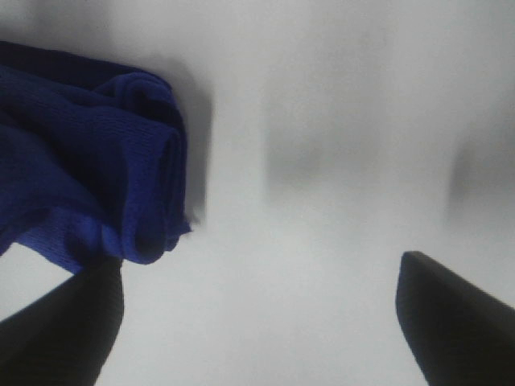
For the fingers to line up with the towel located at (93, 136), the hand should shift 7 cm left.
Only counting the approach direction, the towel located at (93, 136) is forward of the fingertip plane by 6 cm.
